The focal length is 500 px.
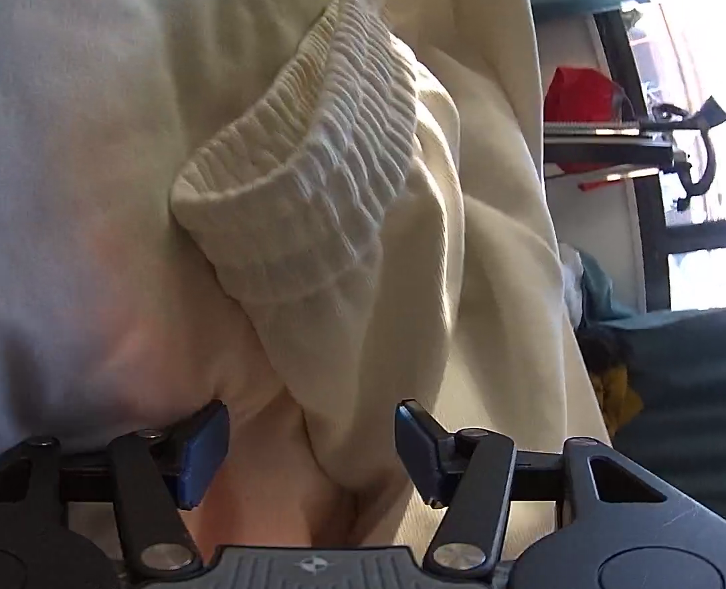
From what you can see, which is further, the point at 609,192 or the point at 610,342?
the point at 609,192

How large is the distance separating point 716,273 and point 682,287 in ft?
0.470

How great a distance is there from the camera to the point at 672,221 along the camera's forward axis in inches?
59.03

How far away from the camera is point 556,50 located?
1.393m

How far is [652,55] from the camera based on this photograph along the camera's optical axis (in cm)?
135.1

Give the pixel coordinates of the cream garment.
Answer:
(471, 255)

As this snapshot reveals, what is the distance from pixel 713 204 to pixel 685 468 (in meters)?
0.941

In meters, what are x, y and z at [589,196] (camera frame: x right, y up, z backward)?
(0.731, 0.309, -1.474)

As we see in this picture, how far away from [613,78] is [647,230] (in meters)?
0.518

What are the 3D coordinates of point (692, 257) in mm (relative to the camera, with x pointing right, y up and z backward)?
(1180, 129, -1503)

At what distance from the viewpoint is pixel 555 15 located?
1304mm

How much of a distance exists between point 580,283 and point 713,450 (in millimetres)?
883

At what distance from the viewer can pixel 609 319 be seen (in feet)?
4.470

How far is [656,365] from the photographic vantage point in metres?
1.392

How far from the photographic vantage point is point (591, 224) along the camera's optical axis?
150.0 cm

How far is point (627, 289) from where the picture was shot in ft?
4.970

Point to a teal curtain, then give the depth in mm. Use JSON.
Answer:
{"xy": [712, 415], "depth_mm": 1387}
